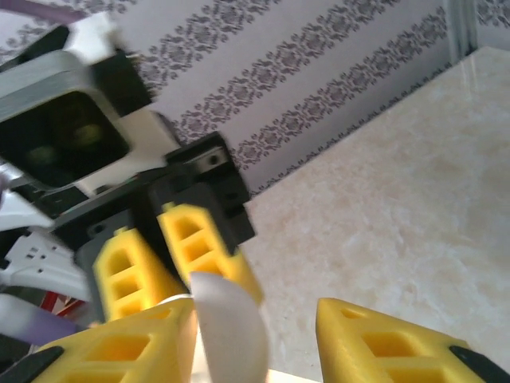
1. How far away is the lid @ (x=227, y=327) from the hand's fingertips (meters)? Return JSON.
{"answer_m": 0.01}
